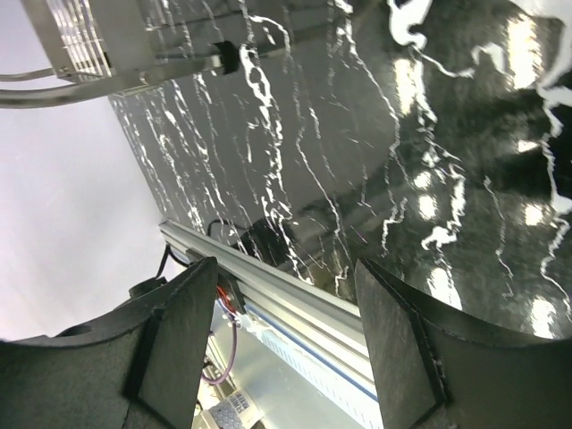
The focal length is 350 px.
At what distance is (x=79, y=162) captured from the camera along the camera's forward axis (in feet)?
2.347

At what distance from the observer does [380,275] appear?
11.7cm

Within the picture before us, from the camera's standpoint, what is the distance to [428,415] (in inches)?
2.87

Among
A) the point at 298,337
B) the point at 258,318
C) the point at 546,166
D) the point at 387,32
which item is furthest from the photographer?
the point at 258,318

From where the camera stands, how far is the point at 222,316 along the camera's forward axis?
696mm

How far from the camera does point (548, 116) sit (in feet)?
0.385

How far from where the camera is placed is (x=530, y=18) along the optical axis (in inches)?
4.31

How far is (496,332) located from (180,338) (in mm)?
78

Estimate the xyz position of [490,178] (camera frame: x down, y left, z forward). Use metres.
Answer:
(-0.016, -0.083, 0.143)

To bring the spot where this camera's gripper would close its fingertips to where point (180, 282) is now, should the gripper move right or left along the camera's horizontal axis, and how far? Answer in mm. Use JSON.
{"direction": "left", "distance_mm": 33}

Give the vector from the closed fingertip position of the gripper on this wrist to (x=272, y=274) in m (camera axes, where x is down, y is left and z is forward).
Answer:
(0.043, 0.017, 0.238)

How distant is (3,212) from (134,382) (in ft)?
2.575

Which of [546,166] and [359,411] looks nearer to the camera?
[546,166]

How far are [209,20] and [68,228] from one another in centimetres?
63.7

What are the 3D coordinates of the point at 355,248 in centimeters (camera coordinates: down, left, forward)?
(2.0, -4.5, 24.1)

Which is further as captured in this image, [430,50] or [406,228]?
[406,228]

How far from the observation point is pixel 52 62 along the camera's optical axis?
49.5 centimetres

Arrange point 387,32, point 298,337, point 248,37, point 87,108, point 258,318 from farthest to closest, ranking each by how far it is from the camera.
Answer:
point 87,108 → point 258,318 → point 298,337 → point 248,37 → point 387,32

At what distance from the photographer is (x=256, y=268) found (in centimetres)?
41.8

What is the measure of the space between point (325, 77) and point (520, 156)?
0.106 meters

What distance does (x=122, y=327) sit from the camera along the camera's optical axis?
75 millimetres

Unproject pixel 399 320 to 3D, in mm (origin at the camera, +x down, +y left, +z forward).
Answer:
(26, -28, 90)

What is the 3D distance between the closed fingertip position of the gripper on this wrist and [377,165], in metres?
0.080

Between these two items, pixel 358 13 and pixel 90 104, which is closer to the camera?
pixel 358 13

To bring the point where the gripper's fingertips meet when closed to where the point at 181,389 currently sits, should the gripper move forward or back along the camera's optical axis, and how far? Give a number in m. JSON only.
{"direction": "back", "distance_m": 0.050}

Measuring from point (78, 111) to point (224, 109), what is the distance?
55.8 cm
